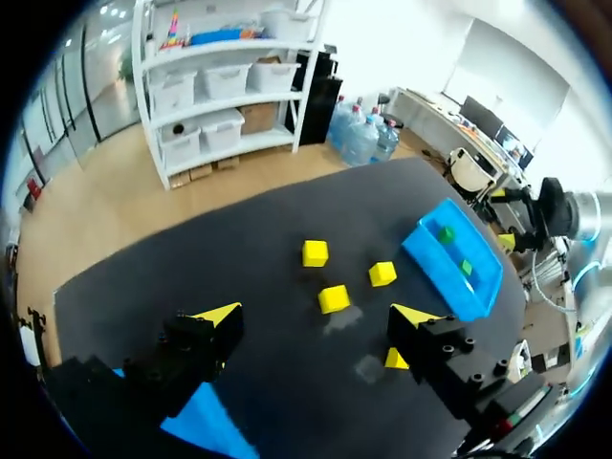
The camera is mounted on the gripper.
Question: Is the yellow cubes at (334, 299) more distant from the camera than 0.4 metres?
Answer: Nope

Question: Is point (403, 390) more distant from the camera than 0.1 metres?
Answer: Yep

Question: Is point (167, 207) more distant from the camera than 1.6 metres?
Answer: Nope

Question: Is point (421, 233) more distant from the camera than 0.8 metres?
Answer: Nope

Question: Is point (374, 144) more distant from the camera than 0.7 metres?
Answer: Yep

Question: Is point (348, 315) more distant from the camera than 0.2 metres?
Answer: Yep

